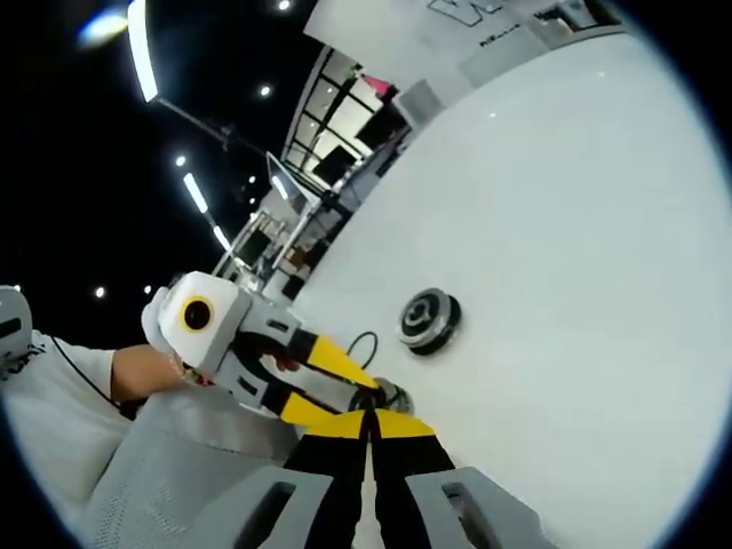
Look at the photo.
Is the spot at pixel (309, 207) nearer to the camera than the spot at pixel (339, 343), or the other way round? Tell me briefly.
The spot at pixel (339, 343) sits closer.
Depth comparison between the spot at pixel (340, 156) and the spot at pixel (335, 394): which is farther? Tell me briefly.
The spot at pixel (340, 156) is further.
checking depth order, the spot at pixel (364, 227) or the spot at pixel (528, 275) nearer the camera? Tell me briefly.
The spot at pixel (528, 275) is closest.
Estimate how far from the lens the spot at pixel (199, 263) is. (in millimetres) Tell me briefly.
It's roughly 4314 mm from the lens.
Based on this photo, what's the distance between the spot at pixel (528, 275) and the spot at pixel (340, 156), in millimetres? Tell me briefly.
Around 2987 mm, point to point.
